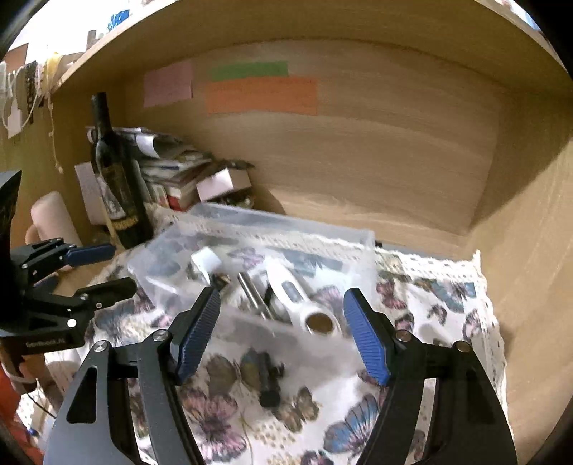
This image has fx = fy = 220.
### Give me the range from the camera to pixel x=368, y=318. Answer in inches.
3.4 inches

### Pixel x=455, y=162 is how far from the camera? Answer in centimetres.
26.0 centimetres

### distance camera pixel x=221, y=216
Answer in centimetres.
33.6 centimetres

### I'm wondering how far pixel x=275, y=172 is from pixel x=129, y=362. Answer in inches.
14.5 inches

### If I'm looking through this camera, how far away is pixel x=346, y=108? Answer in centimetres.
28.5 centimetres

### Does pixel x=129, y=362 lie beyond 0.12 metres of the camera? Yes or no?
no

